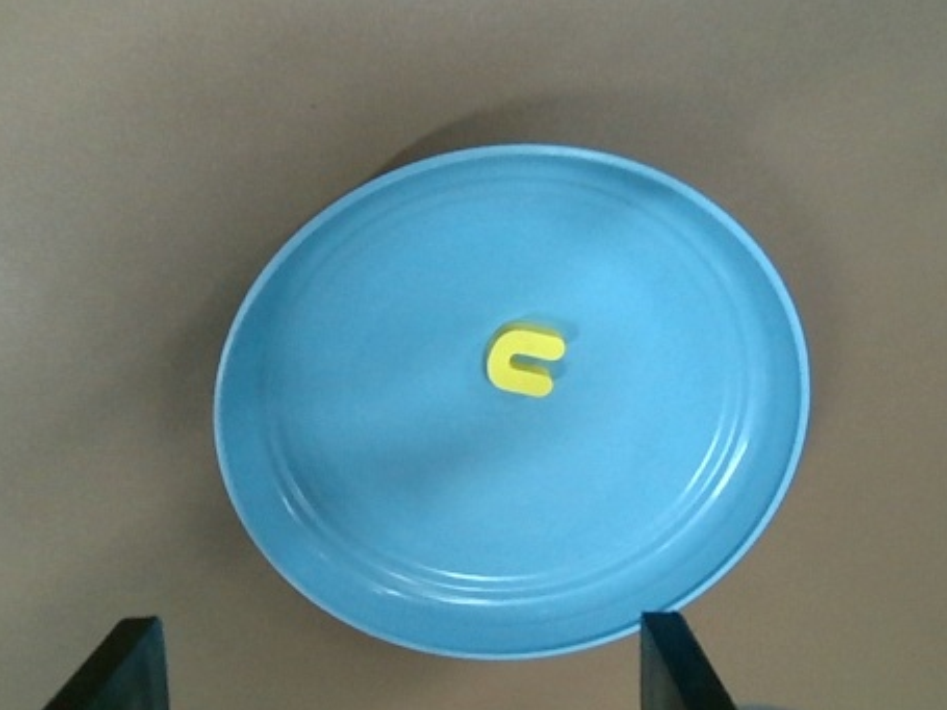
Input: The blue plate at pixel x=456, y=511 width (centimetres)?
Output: about 19.4 centimetres
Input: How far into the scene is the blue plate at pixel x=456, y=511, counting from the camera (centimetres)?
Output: about 30.4 centimetres
